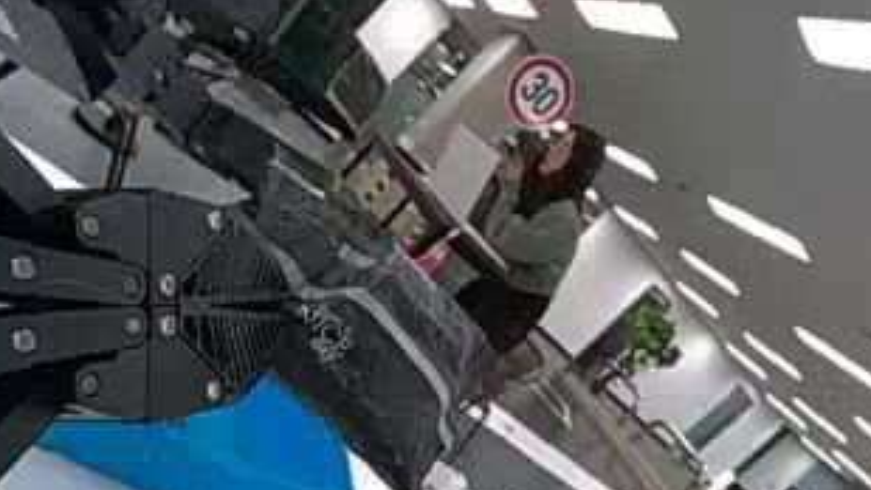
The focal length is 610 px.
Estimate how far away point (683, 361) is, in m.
7.375
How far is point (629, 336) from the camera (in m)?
7.389
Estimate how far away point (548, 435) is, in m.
5.197
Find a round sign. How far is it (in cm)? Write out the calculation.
Position in the image: (539, 97)
Opposite edges: (507, 102), (571, 81)
Apparent size = √((571 - 507)² + (102 - 81)²) = 67 px
True size ≈ 40.5 cm
Depth = focal length × true size / apparent size = 610 × 40.5 / 67 = 368.7 cm
